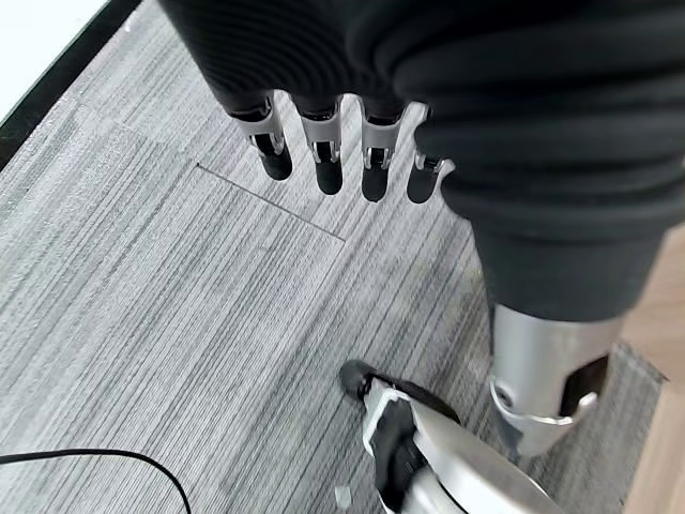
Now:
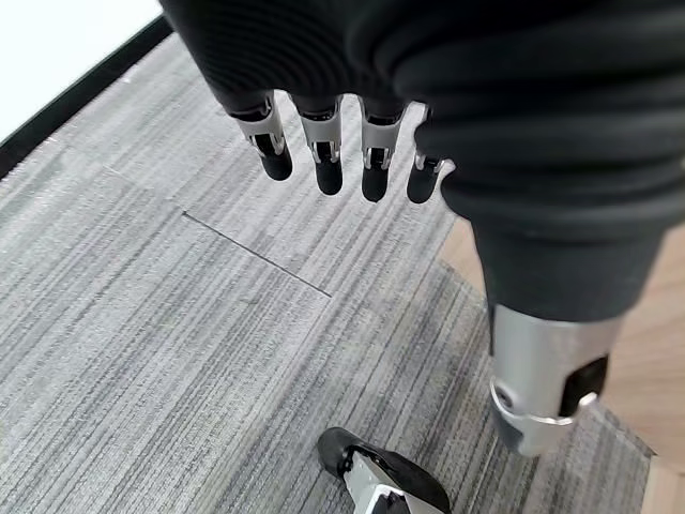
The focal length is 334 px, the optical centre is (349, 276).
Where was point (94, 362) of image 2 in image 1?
[132, 310]
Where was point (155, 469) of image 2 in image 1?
[196, 399]
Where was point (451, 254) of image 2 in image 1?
hidden
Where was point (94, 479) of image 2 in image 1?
[143, 410]
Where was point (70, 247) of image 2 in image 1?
[95, 205]
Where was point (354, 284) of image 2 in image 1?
[368, 228]
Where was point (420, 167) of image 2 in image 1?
on the gripper
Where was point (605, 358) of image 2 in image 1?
on the gripper
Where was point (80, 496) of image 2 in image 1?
[133, 424]
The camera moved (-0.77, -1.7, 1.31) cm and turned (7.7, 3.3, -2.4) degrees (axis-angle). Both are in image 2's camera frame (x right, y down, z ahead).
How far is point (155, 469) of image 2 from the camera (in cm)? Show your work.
In image 1: (196, 399)
Lens distortion: small
With the camera's turn undone = (196, 399) rotated by (-7.7, -3.3, 2.4) degrees = (155, 450)
Shift in y = 450 - 469 = -19 px
Pixels from centre = 450 - 276 = 174 px
Depth = (focal length * move down - pixels from centre * move ahead) / shift = (334 * (-1.7) - 174 * 1.31) / (-19) = (-567.8 - 227.94) / (-19) = -795.74 / (-19) = 41.9 cm
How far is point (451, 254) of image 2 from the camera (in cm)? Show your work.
In image 1: hidden, so can't triangulate
Depth by eye ≈ 51.9 cm
